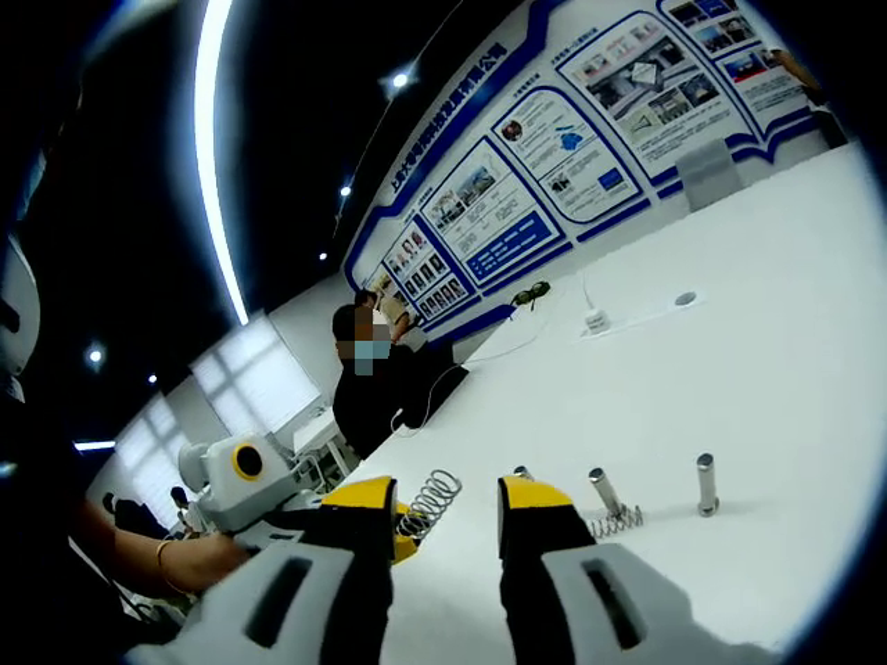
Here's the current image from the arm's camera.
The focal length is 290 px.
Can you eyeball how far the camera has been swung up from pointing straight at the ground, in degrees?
about 85°
